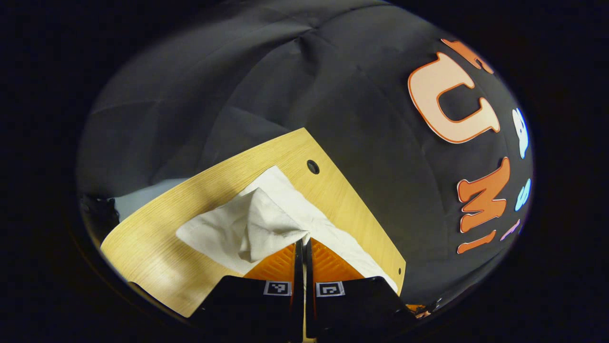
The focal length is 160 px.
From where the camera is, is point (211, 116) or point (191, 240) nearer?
point (191, 240)

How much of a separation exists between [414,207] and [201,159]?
3.255ft

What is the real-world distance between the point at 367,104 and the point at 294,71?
0.287 metres

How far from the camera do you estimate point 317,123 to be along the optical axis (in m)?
0.586

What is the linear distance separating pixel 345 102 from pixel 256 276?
0.583 m

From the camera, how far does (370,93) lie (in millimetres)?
422

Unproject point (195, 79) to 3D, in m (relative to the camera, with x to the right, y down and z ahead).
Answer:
(-0.332, -0.329, 0.288)

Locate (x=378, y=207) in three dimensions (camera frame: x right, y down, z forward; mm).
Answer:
(360, 183, 646)

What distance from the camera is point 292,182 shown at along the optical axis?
39.7cm

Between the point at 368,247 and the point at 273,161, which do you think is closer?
the point at 273,161

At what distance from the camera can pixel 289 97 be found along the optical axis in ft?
1.676

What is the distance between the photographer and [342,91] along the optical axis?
463 millimetres

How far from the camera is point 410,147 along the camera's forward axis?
449 millimetres

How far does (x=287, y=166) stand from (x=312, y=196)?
0.391 feet

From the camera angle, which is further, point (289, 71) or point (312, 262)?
point (289, 71)

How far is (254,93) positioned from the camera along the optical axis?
18.52 inches

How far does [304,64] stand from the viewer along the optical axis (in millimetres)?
398
